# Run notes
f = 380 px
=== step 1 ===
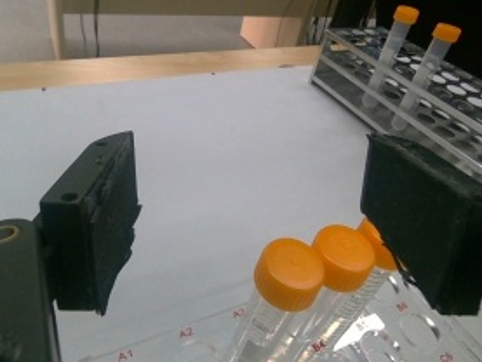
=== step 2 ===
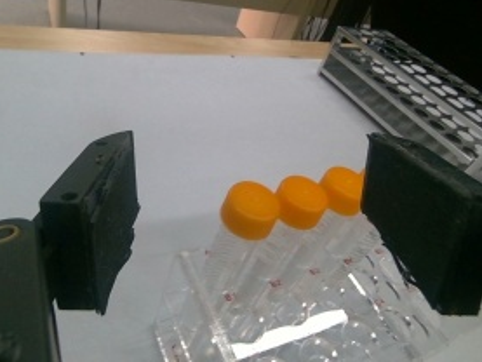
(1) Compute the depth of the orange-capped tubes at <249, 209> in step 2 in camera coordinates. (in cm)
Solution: 13.8 centimeters
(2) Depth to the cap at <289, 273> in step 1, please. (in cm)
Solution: 11.5 centimeters
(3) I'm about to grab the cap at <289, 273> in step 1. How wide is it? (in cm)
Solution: 2.0 centimeters
